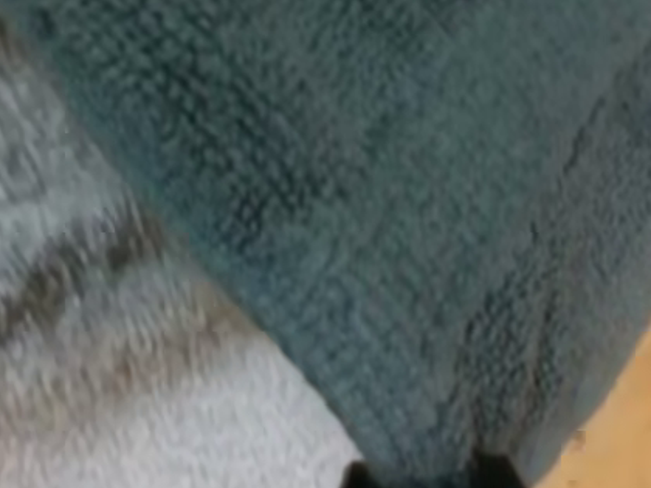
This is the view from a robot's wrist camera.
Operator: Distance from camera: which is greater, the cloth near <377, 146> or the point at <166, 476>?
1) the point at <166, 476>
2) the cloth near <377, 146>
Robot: 1)
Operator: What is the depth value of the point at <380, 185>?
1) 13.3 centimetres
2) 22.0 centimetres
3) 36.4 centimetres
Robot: 1)
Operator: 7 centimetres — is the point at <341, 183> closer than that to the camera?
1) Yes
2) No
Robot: 2)
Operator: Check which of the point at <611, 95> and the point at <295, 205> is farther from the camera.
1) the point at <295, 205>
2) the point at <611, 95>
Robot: 2)
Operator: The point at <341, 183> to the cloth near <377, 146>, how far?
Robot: 0.8 centimetres.
